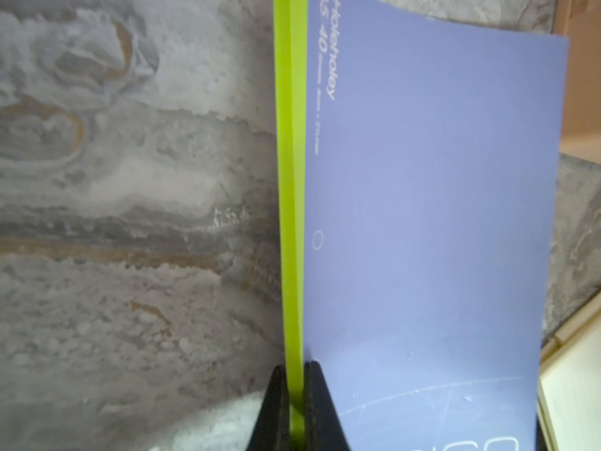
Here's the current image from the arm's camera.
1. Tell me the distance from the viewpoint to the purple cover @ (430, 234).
About 116 millimetres
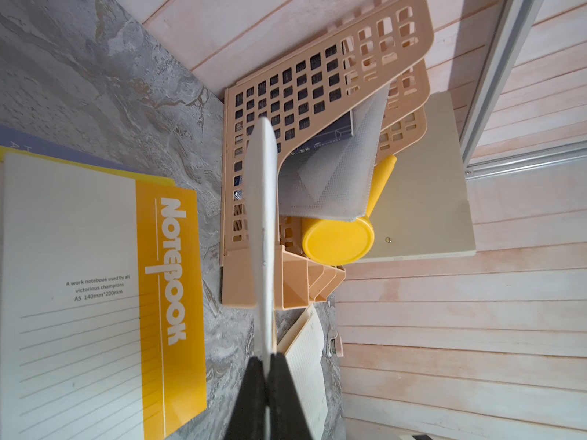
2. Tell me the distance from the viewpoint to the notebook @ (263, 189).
About 89 millimetres
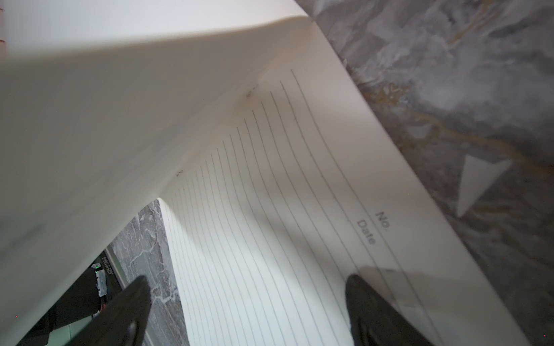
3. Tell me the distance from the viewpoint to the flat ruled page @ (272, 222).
About 131 millimetres
